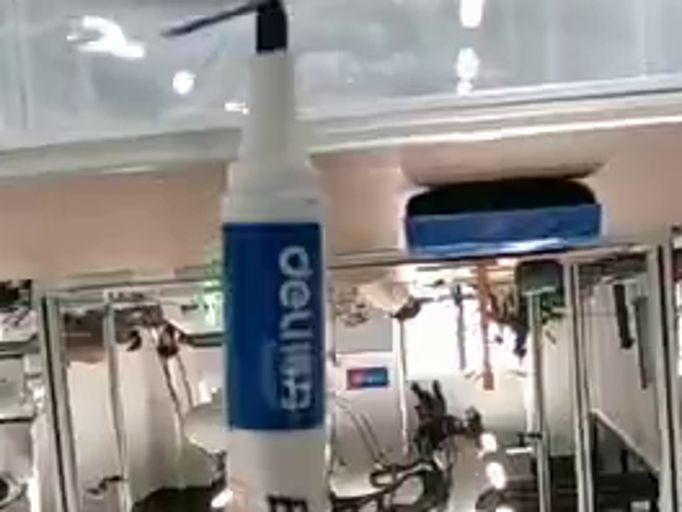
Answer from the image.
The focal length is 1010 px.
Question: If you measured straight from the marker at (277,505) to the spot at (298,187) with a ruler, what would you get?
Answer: 0.042 metres

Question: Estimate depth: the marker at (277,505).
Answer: 0.130 metres

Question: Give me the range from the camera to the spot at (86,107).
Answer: 0.223 metres

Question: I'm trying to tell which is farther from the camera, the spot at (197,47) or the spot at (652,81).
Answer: the spot at (652,81)

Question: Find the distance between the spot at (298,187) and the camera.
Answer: 0.130 metres

